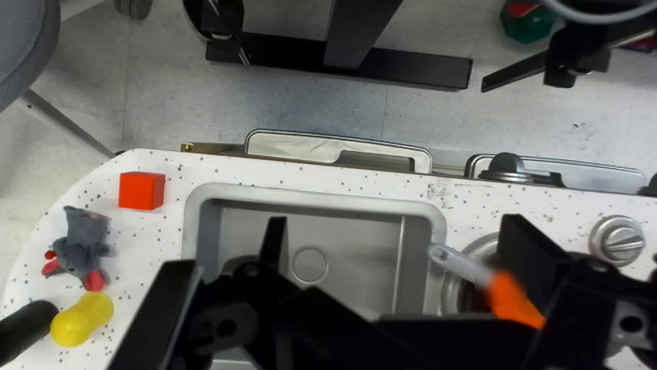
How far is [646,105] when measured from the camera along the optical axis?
93.4cm

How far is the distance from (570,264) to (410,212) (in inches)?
10.05

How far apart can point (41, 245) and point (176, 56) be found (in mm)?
619

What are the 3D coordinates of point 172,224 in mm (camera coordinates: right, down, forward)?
(-149, 38, 373)

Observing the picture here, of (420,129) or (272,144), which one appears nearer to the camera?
(272,144)

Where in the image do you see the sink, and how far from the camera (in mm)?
(313, 192), 373 mm

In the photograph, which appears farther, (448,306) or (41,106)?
(41,106)

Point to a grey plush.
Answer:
[80, 248]

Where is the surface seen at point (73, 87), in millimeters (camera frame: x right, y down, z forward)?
(-577, -221, 886)

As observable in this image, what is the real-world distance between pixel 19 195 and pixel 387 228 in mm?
913

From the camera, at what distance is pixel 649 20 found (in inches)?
9.04

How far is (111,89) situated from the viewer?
2.916ft

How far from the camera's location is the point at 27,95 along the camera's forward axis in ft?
2.414

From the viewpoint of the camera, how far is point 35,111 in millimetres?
745

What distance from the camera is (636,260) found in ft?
1.294

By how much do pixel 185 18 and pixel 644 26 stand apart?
0.871 meters

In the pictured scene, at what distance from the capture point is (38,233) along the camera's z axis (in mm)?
375

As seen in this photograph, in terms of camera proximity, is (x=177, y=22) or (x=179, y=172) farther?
(x=177, y=22)

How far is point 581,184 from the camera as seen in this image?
505 mm
